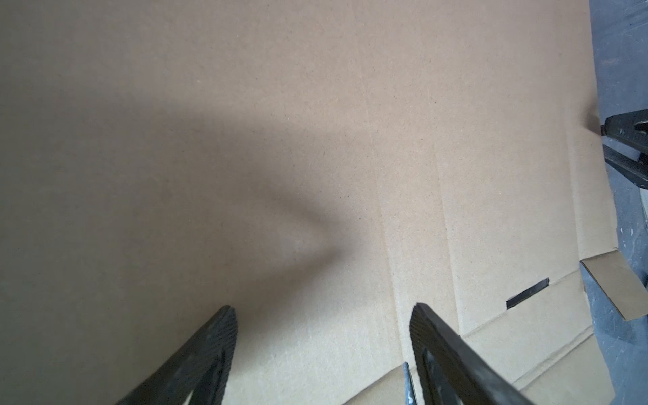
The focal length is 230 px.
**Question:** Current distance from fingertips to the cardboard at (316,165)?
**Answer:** 6.8 cm.

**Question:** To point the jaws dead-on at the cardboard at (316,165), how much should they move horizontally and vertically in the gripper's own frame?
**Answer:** Left by 0.3 cm, then up by 4.7 cm.

